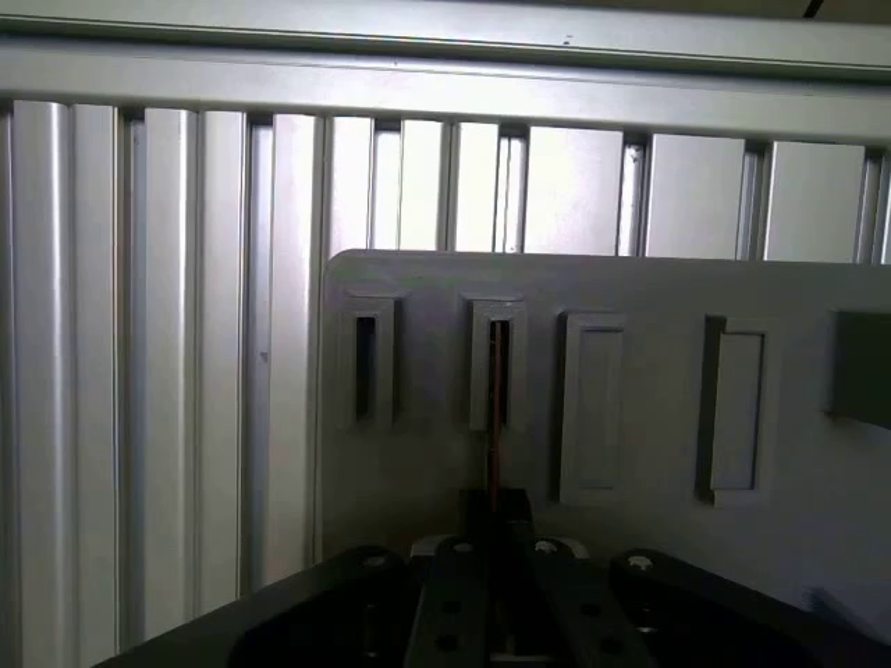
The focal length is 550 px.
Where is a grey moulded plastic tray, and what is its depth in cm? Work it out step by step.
Position in the image: (670, 427)
Edge pixels: (602, 554), (611, 257)
Span in the image = √((611 − 602)² + (554 − 257)²) = 297 px
Actual span ≈ 9.3 cm
Distance from the camera = focal length × actual span ÷ span in the image = 550 × 9.3 ÷ 297 = 17.2 cm
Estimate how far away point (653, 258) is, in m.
0.17
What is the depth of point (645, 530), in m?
0.17
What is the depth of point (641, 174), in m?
0.17
